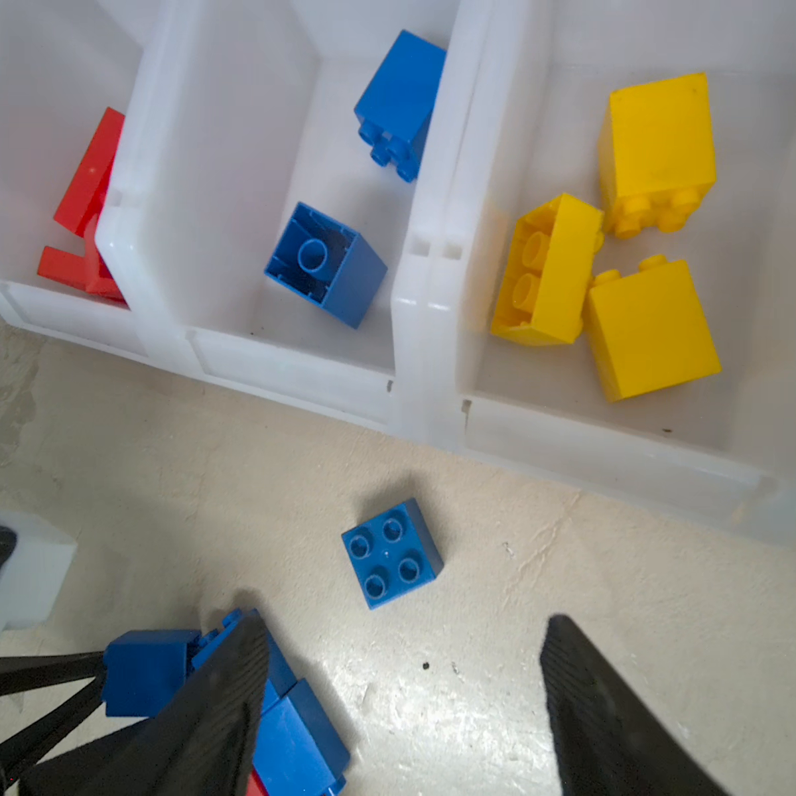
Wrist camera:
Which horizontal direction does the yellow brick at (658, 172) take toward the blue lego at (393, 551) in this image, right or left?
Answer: left
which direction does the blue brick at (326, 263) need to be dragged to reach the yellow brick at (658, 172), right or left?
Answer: right
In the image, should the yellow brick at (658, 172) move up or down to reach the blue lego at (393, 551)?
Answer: down
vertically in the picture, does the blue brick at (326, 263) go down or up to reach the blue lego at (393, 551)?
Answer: down
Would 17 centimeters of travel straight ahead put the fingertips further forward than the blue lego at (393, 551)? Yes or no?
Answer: Yes
